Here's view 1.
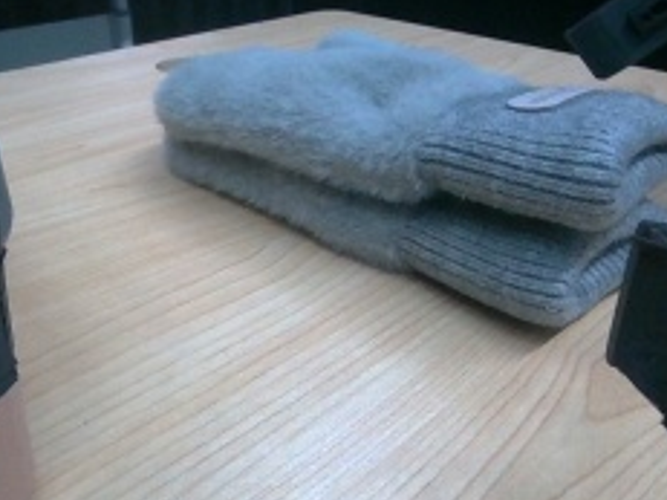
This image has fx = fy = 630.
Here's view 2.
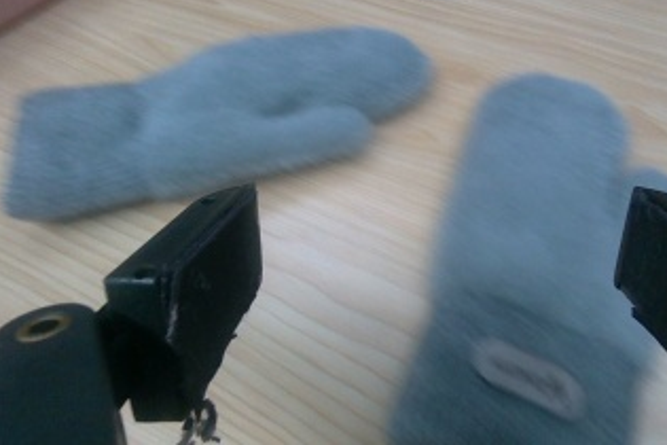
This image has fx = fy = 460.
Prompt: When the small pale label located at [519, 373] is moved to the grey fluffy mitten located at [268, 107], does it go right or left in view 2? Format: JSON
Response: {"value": "left"}

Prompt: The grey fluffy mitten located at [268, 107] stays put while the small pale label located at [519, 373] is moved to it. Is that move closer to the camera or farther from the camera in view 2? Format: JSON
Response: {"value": "farther"}

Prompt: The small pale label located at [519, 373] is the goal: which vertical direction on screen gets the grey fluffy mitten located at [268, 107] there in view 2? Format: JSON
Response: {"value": "down"}

